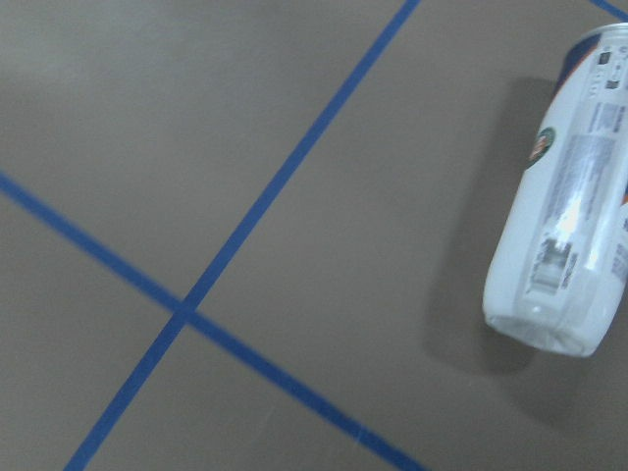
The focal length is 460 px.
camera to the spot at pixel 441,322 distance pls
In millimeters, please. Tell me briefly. Roughly 314 mm from the viewpoint.
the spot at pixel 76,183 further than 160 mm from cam yes
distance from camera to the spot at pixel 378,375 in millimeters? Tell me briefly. 302 mm or so.
